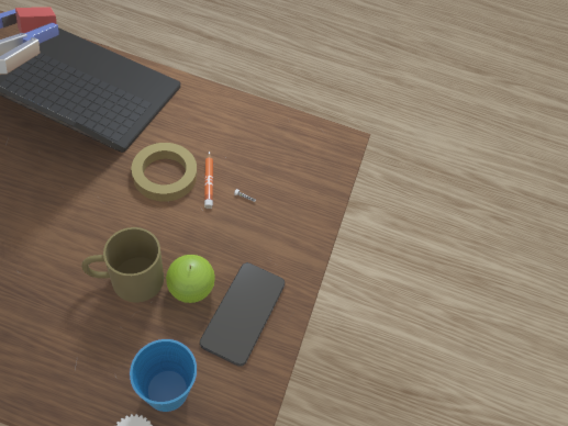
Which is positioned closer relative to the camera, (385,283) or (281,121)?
(281,121)

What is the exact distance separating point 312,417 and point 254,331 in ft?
2.674

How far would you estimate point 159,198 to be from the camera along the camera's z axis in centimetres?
96.0

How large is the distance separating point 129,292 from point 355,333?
3.335ft

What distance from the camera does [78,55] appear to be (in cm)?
111.6

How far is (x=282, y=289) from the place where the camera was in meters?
0.901

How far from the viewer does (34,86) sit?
3.473 ft

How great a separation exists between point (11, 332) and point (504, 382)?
4.648 ft

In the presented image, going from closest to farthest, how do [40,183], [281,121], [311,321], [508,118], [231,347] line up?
[231,347] → [40,183] → [281,121] → [311,321] → [508,118]

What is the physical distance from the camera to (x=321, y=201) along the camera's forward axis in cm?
101.0

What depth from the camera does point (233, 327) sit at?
0.851 metres

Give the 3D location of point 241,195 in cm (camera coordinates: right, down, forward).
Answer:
(-7.6, -3.0, 98.9)

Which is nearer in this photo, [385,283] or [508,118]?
[385,283]

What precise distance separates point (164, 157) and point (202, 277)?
287mm

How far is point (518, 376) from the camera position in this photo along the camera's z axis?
5.571 feet

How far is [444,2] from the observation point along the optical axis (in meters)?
2.685

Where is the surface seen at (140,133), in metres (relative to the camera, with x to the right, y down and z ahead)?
(-0.268, -0.148, 1.036)

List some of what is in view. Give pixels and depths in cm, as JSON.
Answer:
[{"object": "marker", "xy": [209, 182], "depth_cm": 98.5}, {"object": "laptop", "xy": [88, 89], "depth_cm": 106.9}, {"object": "block", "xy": [34, 18], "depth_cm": 61.6}]
